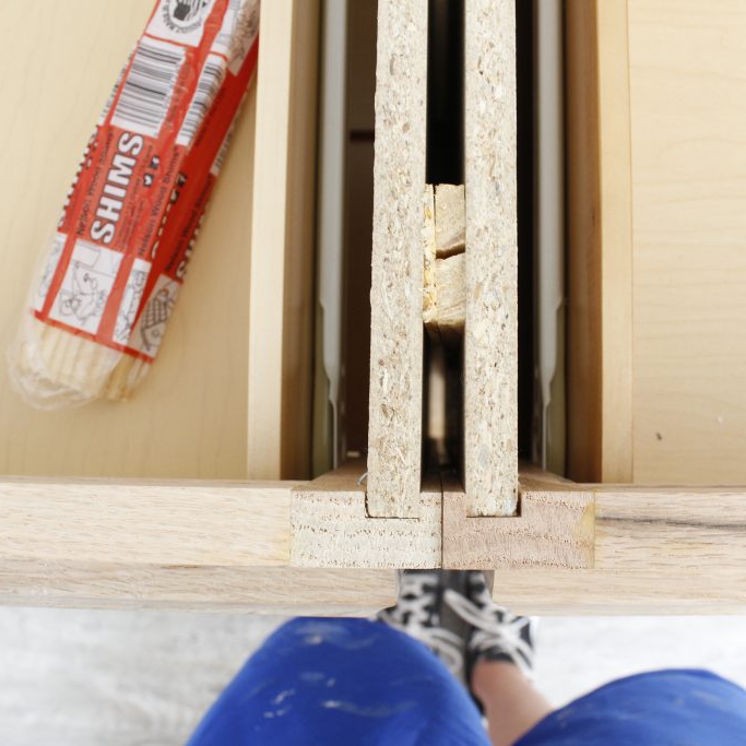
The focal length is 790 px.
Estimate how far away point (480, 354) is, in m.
0.356
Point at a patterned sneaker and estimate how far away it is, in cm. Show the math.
Pixel: (489, 626)
Endpoints: (459, 573), (529, 679)
Span in the image = sqrt((529 - 459)**2 + (679 - 573)**2) = 127 px
True span ~ 15.0 cm
Depth = focal length * true span / span in the image = 790 * 15.0 / 127 = 93.3 cm
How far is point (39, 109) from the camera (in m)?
0.652
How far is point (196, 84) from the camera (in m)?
0.581
